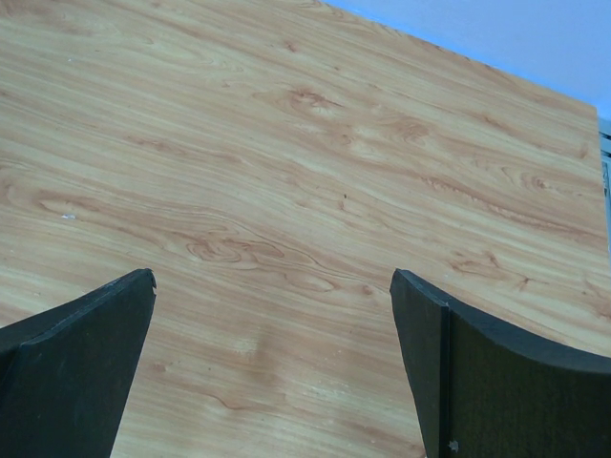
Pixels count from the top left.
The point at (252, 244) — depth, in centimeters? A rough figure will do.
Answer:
The camera sees the point at (252, 244) at a depth of 36 centimeters.
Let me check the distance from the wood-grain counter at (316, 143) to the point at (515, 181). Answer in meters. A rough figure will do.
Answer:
distance from the wood-grain counter at (316, 143) to the point at (515, 181) is roughly 0.23 meters
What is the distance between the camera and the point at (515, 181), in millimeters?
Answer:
The point at (515, 181) is at a depth of 459 millimeters.
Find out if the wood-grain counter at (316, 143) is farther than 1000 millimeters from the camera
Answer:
no
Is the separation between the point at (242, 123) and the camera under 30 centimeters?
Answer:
no
